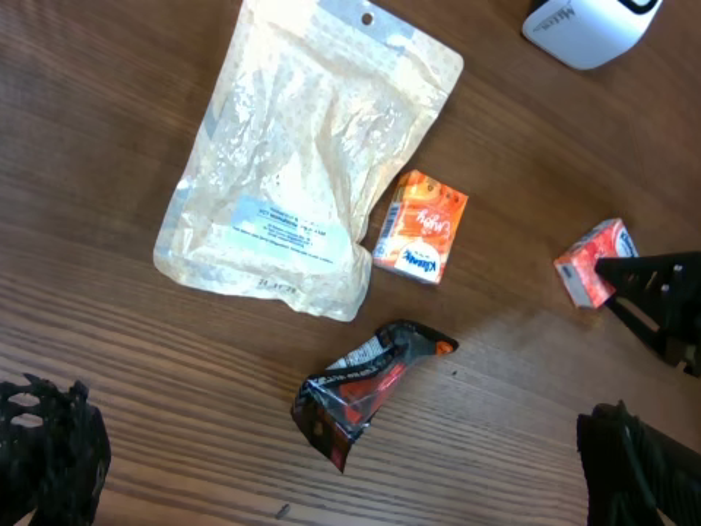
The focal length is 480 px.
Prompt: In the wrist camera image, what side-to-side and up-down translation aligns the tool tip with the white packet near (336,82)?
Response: 0.009 m to the left and 0.041 m up.

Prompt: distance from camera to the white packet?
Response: 0.324 m.

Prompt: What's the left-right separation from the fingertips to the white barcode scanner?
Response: 0.195 m to the right.

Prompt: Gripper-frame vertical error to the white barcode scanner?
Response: 0.075 m up.

